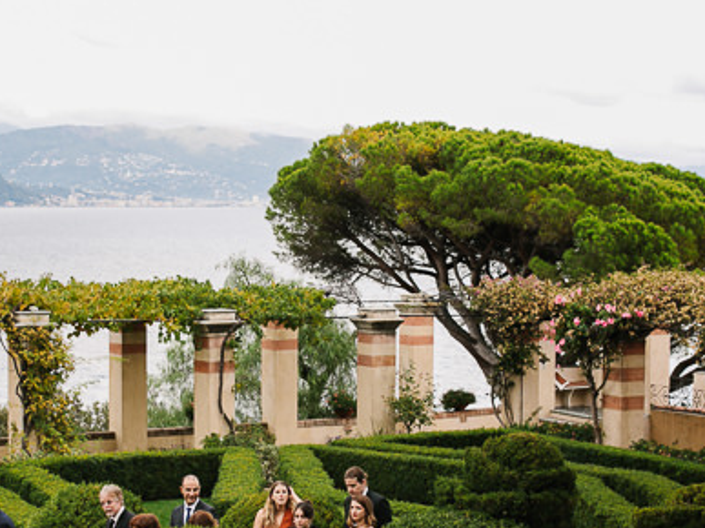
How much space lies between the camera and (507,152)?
1194 inches

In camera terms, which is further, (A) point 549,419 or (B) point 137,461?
(A) point 549,419

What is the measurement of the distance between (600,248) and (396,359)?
5.72m

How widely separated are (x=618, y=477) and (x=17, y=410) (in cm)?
1038

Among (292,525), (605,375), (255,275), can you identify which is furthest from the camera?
(255,275)

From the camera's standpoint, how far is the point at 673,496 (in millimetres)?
10930

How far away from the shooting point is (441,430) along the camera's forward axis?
2340 cm

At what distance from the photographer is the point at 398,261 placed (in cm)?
3271

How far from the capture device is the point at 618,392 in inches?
904

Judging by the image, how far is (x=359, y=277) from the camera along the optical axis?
113 feet

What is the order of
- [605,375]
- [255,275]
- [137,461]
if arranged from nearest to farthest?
[137,461] → [605,375] → [255,275]

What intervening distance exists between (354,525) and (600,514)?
5094 mm

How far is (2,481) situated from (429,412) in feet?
27.7

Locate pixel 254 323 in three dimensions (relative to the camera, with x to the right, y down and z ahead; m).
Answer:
(-1.79, 1.08, 22.70)

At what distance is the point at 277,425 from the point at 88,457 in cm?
492

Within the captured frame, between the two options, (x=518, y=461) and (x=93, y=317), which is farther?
(x=93, y=317)

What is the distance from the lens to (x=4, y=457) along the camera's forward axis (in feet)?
67.2

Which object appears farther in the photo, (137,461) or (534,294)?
(534,294)

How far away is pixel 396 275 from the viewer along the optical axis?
3300cm

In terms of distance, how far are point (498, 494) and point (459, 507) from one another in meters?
0.47

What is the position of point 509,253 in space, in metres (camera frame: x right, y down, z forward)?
(3.76, -0.22, 30.62)

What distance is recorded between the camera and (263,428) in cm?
2191

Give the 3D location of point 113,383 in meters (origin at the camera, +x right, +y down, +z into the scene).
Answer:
(-4.36, 2.18, 22.59)
